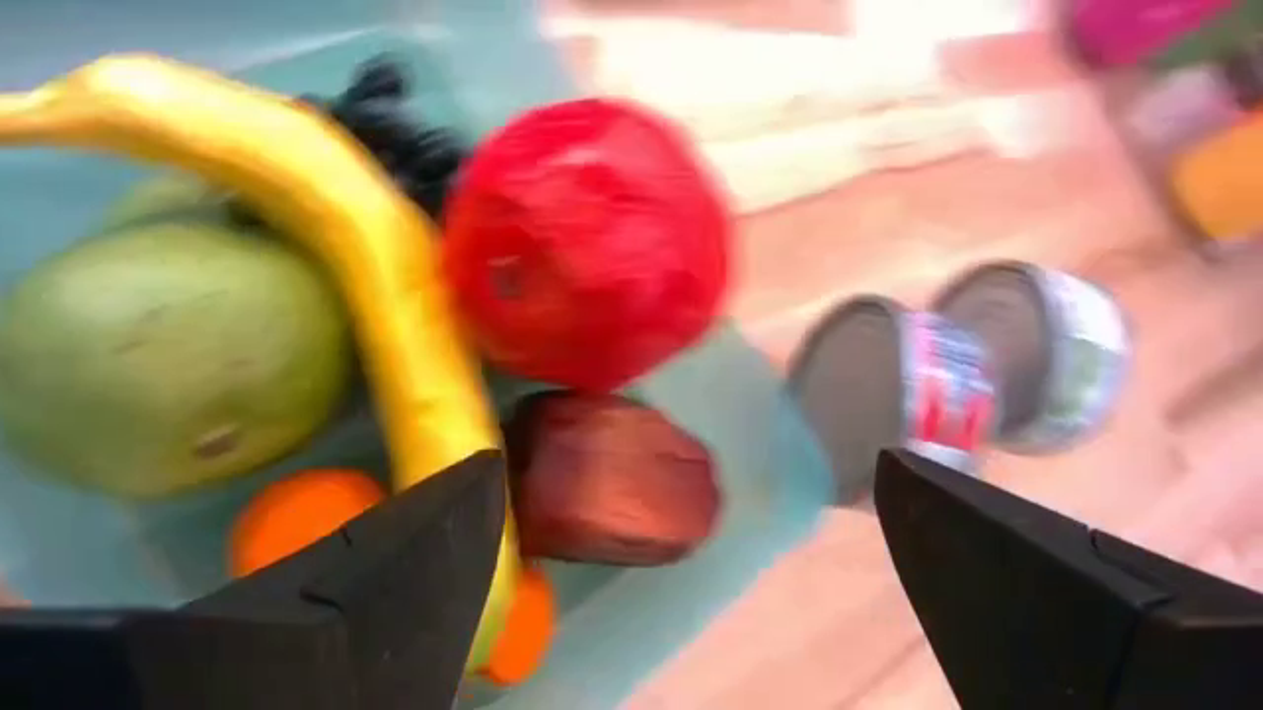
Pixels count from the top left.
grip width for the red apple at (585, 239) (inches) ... 3.0
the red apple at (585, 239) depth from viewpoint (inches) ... 6.0
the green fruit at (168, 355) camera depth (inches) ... 6.0
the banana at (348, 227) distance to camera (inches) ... 6.8
